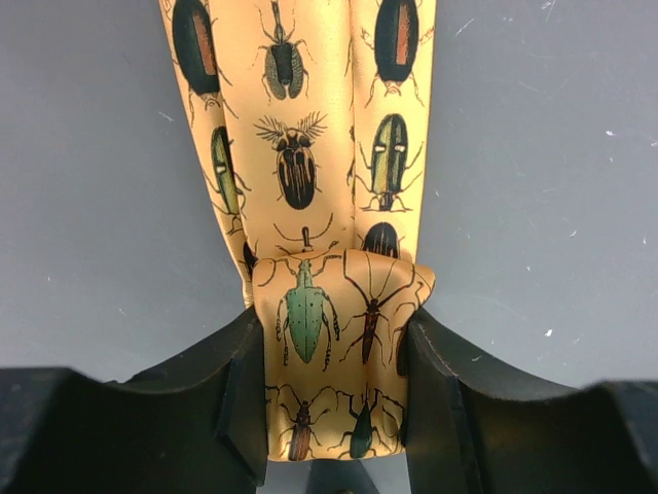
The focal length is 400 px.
Q1. Point 309,191 — depth (cm)? Number only.
A1. 12.4

Q2. the depth at point 443,290 (cm)? Number only.
A2. 15.1

Q3. What is the true 3D distance from point 279,246 to point 174,230 (cm)? Number only.
A3. 3.8

Q4. Report the depth value at point 441,431. [cm] Number only.
A4. 7.6

